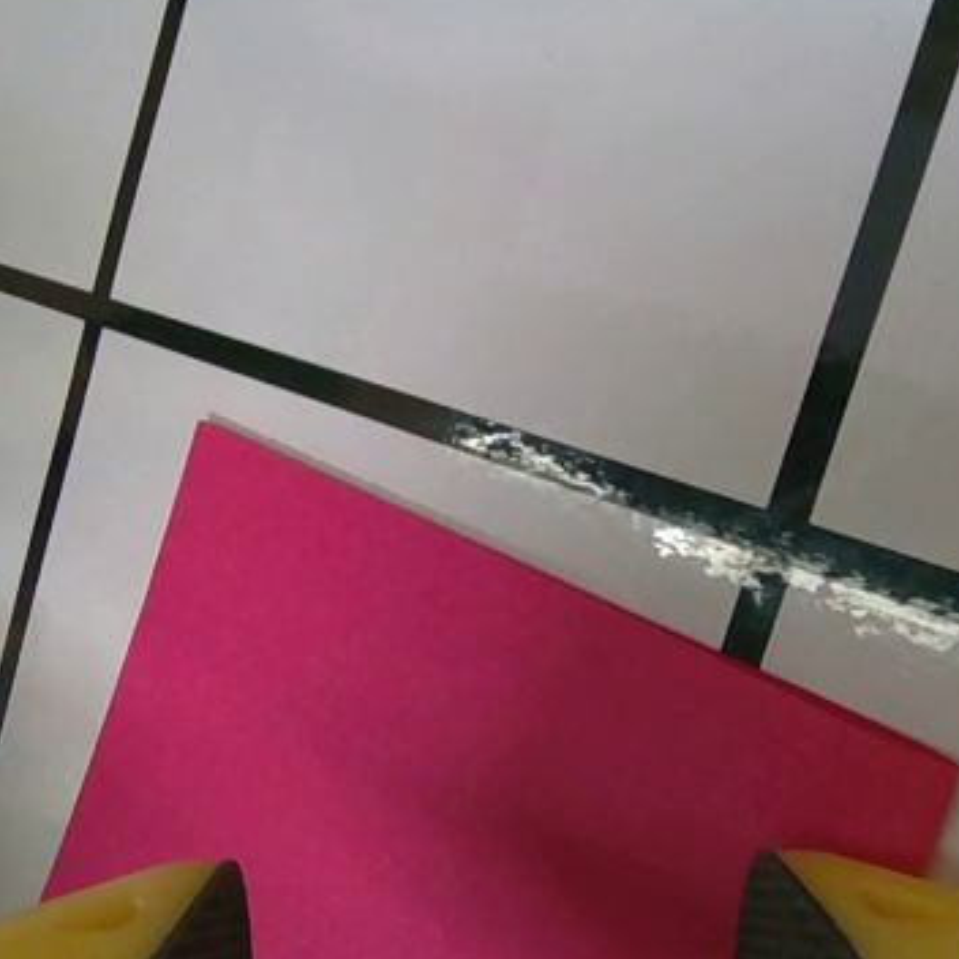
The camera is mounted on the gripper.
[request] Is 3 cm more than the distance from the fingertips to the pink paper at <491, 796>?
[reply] yes
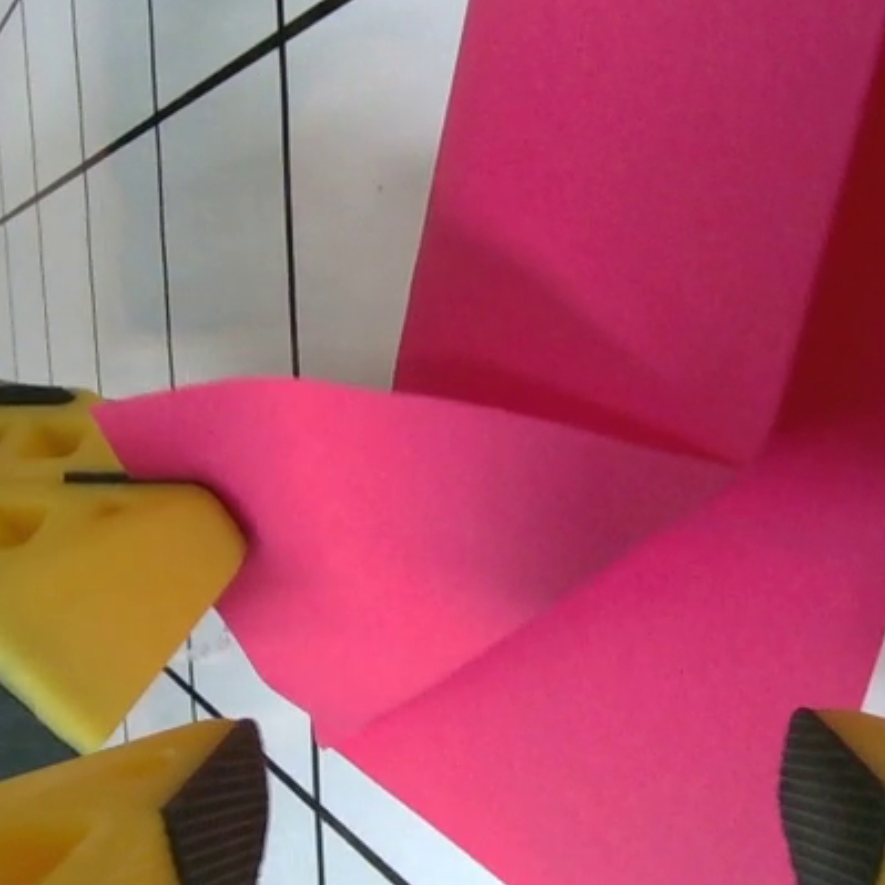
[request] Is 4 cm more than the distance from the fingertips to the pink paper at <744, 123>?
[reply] no
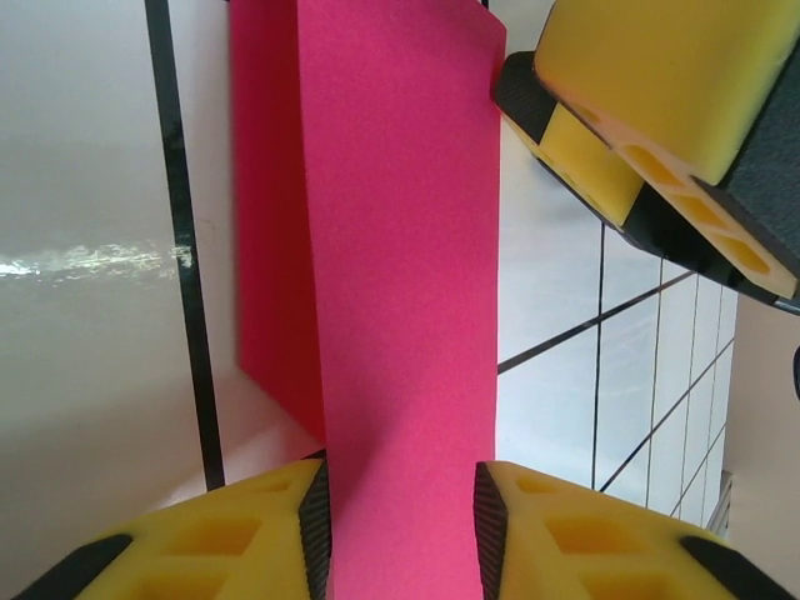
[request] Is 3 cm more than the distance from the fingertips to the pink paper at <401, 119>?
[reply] no
